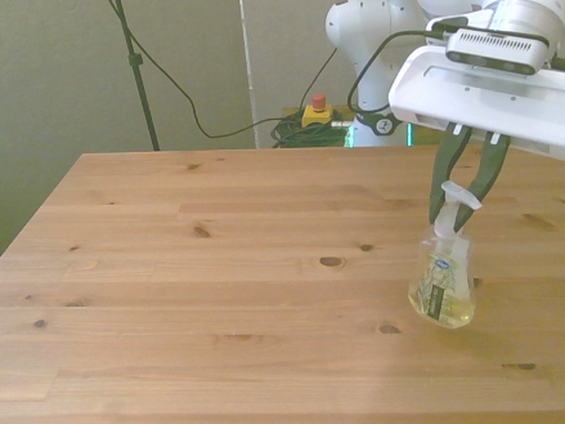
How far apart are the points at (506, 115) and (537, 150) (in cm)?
4.6
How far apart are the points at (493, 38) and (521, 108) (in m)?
0.074
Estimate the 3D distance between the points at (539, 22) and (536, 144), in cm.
11.5
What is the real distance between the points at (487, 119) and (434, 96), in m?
0.059
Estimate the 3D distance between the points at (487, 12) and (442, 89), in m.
0.088
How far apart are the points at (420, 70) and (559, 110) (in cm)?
14.1
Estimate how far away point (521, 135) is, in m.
0.468
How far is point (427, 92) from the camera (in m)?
0.517
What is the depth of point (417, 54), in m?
0.529
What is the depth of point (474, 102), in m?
0.494
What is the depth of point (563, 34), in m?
0.490
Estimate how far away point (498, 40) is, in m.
0.479
